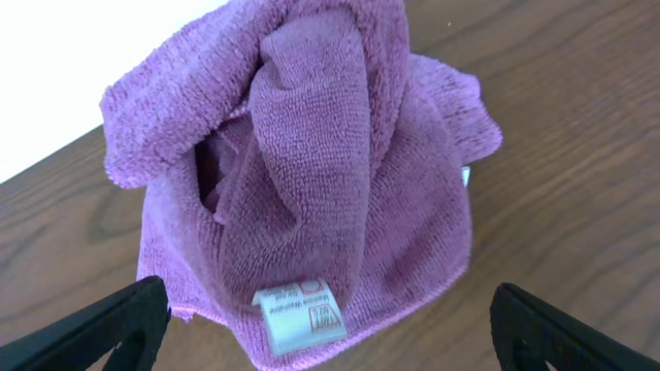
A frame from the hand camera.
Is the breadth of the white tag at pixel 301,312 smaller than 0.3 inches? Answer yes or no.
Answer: No.
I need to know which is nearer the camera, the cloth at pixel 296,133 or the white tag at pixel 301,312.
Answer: white tag
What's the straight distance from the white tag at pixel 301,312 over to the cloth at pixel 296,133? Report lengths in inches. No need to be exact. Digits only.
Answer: 2
